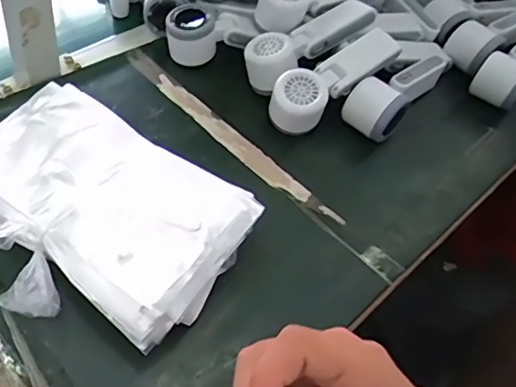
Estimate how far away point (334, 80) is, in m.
0.59
